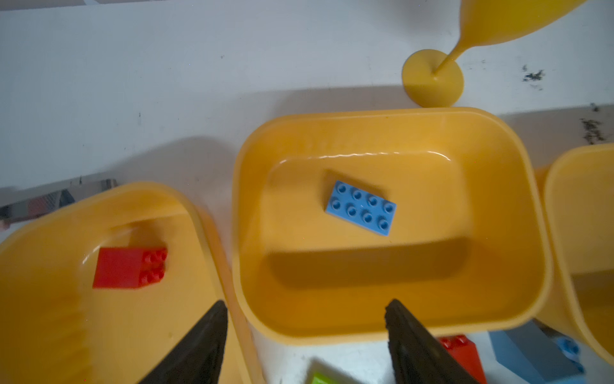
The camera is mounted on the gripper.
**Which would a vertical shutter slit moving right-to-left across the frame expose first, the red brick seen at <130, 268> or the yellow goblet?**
the yellow goblet

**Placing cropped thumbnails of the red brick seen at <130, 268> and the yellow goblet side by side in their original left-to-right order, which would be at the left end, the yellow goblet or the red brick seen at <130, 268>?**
the red brick

